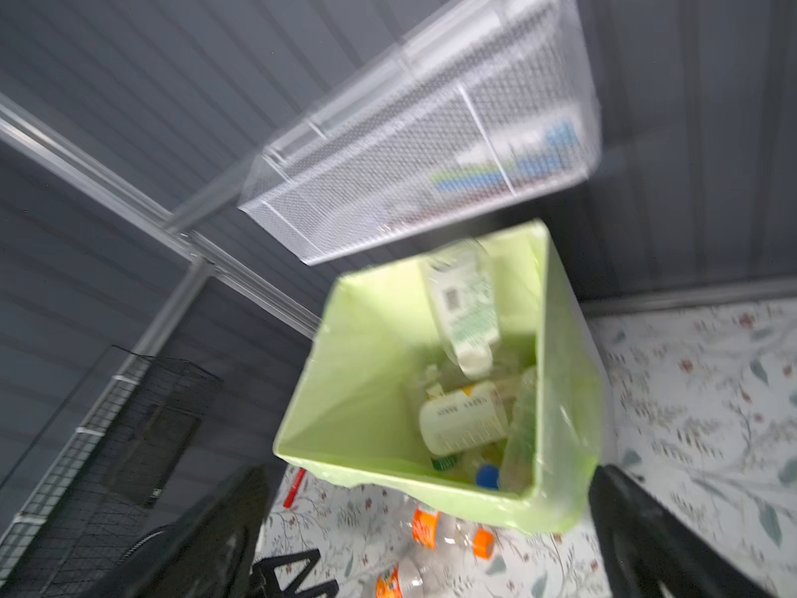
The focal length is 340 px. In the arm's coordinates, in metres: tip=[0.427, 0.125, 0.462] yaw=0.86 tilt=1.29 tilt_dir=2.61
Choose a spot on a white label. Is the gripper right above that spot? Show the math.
White label: pixel (464, 418)
Spot straight below the gripper: (646, 595)
Offset right in the image ≈ -0.110 m
Offset up in the image ≈ 0.145 m
Image right, in the arm's axes = (cos(yaw), sin(yaw)) = (cos(0.86), sin(0.86)) = (0.652, 0.758)
Image up, in the arm's axes = (-sin(yaw), cos(yaw)) = (-0.758, 0.652)
Move = offset right × image right + offset up × image up = -0.110 × (0.652, 0.758) + 0.145 × (-0.758, 0.652) = (-0.182, 0.011) m
Goal = tip + move = (0.427, 0.125) + (-0.182, 0.011) = (0.245, 0.136) m
Distance to move = √((-0.182)² + 0.011²) = 0.182 m
Lined up (within 0.02 m)? 0.182 ≥ 0.02, so no
